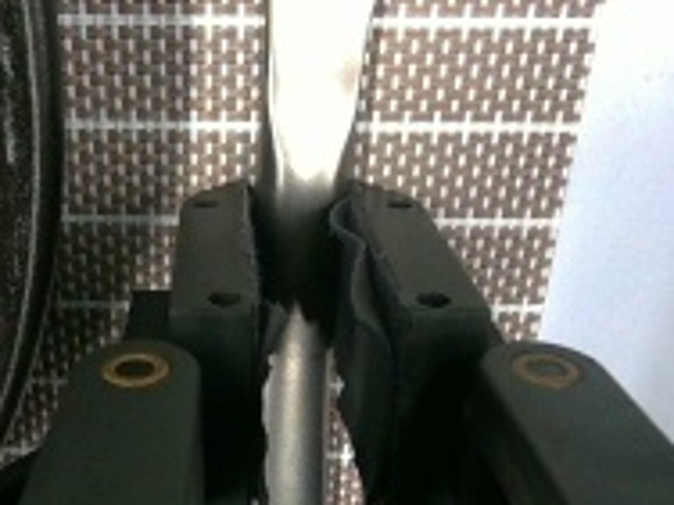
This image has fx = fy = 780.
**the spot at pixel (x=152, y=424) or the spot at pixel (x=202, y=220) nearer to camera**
the spot at pixel (x=152, y=424)

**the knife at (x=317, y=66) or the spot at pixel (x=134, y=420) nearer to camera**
the spot at pixel (x=134, y=420)

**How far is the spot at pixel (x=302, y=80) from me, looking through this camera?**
around 10.0 cm

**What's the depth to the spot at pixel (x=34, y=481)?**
around 5.8 cm

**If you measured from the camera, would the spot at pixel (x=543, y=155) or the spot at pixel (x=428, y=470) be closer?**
the spot at pixel (x=428, y=470)

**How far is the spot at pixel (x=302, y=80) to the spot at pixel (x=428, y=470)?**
around 5.0 cm

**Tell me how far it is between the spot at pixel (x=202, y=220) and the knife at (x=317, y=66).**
around 2.5 cm

